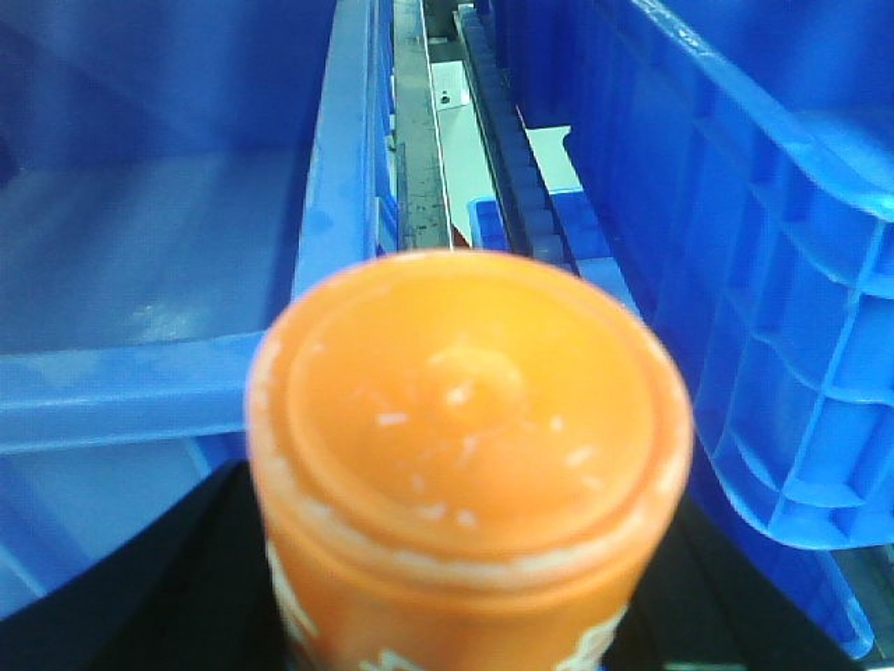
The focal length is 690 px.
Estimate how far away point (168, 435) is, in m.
0.153
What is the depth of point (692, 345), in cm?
33.8
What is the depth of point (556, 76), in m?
0.581
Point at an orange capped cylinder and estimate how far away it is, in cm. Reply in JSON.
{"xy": [468, 420], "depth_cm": 7.4}
